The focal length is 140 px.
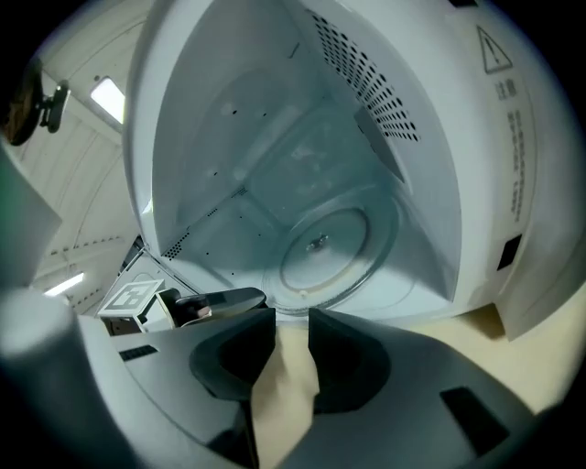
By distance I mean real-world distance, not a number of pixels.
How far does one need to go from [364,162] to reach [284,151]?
0.16 meters

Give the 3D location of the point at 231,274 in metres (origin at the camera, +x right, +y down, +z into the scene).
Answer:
(-0.111, 0.064, 0.247)

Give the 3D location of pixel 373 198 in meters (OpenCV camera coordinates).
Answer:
(0.138, -0.070, 0.203)

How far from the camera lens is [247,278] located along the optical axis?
26.6 centimetres

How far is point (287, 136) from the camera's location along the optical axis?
224 millimetres

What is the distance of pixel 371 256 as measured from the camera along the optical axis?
14.2 cm

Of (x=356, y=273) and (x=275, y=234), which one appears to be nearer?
(x=356, y=273)

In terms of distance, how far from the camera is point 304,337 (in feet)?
0.57

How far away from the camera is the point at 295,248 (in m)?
0.29

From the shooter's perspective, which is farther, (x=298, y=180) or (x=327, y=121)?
(x=298, y=180)

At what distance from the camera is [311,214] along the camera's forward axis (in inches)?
12.94

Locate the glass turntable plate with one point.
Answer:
[324, 246]

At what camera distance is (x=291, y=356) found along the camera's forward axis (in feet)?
0.53

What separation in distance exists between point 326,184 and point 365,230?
14.6 centimetres

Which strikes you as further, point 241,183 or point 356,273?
point 241,183

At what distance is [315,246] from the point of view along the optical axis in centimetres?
24.3

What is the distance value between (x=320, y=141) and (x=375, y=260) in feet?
0.74

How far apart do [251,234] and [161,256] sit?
196 mm
